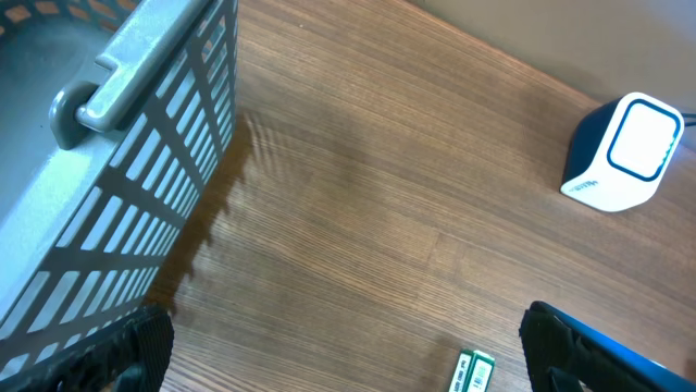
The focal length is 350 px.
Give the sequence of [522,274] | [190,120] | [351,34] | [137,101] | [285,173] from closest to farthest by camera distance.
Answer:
[137,101] → [190,120] → [285,173] → [522,274] → [351,34]

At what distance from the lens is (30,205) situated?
105 mm

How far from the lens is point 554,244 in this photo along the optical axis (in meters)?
0.441

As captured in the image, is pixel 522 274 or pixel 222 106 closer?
pixel 222 106

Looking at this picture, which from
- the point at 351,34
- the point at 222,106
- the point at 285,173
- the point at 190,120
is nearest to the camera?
the point at 190,120

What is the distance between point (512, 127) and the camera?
0.467m

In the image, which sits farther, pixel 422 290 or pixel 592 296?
pixel 592 296

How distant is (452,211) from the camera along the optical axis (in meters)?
0.424

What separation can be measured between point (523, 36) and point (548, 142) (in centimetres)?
14.5

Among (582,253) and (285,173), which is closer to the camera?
(285,173)

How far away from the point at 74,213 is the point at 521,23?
512 mm

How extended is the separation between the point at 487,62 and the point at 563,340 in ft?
1.580

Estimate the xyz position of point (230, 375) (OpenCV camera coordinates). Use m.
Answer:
(-0.116, 0.173, 0.341)

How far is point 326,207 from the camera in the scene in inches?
15.57

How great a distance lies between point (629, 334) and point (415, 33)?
0.469 m

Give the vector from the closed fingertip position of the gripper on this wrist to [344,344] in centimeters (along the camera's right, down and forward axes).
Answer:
(-0.4, 12.0, 27.2)

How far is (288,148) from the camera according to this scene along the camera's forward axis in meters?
0.402

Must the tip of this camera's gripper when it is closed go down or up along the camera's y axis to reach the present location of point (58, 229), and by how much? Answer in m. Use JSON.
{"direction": "up", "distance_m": 0.024}

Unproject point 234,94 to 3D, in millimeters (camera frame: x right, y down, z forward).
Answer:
(-98, -88, 301)

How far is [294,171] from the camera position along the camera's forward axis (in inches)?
15.64

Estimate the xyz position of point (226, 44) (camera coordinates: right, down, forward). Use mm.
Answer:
(-77, -96, 221)

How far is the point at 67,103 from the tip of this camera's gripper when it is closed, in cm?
9.8

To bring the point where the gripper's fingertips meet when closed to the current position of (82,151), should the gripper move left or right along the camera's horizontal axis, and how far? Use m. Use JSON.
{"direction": "left", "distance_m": 0.081}

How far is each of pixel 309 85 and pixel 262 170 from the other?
12.0 cm

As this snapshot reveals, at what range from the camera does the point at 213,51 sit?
0.655 feet

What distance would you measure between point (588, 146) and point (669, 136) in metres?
0.083

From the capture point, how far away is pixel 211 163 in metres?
0.326
